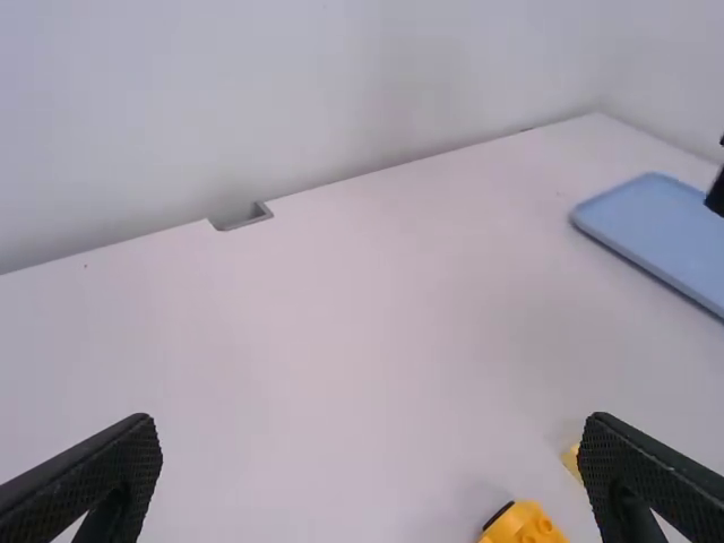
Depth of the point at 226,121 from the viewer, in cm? 45.5 centimeters
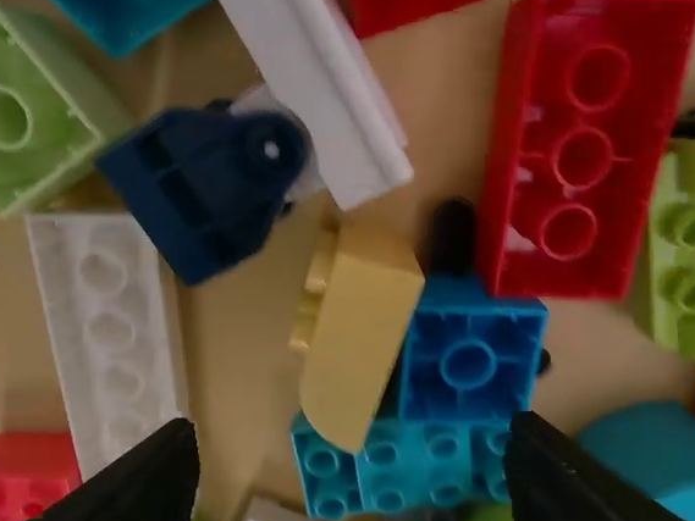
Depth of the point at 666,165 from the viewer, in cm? 11.4 centimeters
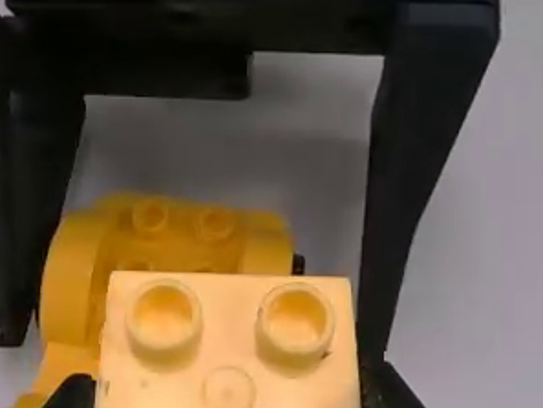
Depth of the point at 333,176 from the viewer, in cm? 21.6 centimeters
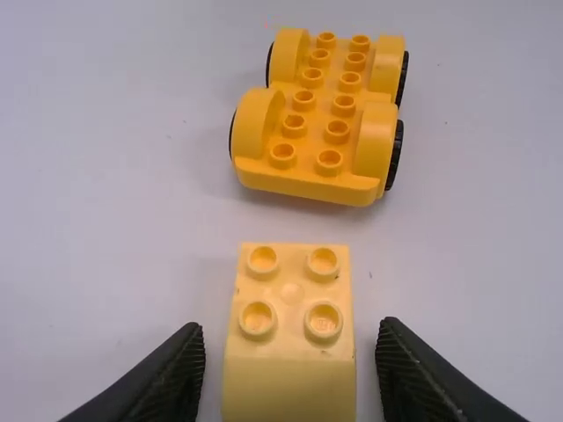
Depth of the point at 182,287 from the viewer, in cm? 11.7 centimeters
